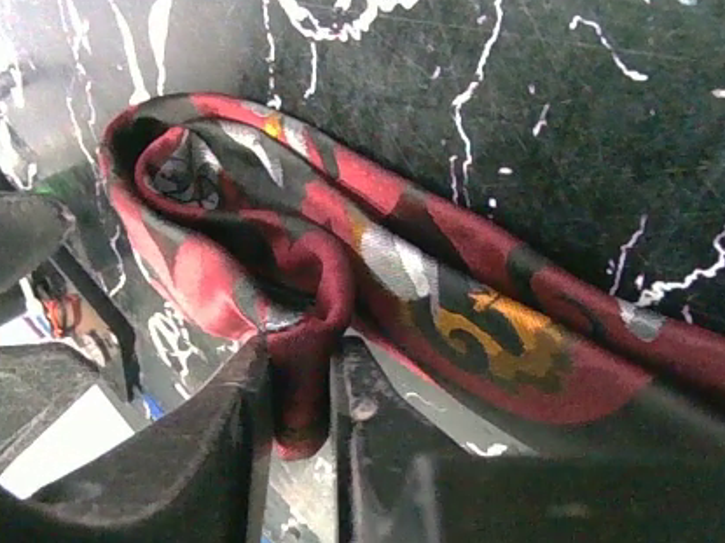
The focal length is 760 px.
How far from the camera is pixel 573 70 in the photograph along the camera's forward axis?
109 mm

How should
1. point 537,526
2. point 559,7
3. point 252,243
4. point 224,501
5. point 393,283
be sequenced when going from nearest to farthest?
point 537,526 < point 224,501 < point 559,7 < point 393,283 < point 252,243

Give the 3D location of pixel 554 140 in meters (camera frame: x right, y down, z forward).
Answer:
(0.030, -0.020, 0.118)

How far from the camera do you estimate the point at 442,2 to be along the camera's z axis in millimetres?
120

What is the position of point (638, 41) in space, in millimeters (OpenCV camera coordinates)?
(36, -30, 100)

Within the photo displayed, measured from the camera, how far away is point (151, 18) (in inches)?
7.52

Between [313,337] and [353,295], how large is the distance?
0.013 m

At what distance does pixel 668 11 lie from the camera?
0.096 meters

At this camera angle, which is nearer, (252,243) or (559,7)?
(559,7)

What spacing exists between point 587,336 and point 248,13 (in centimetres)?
9.6

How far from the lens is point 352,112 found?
0.493 ft

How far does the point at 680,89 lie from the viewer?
0.326ft

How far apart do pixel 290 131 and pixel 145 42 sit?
0.065m

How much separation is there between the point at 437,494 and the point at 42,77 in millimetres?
274

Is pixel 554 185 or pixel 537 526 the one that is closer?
pixel 537 526

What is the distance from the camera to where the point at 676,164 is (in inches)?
4.14

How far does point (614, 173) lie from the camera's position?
11.3cm

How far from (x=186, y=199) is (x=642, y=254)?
0.112m

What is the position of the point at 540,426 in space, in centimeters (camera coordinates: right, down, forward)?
(3.1, 2.7, 13.3)

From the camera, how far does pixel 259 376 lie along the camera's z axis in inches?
4.76

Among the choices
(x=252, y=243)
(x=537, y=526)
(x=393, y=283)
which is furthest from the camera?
(x=252, y=243)

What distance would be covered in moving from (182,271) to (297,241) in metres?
0.028

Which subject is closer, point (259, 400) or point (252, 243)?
point (259, 400)
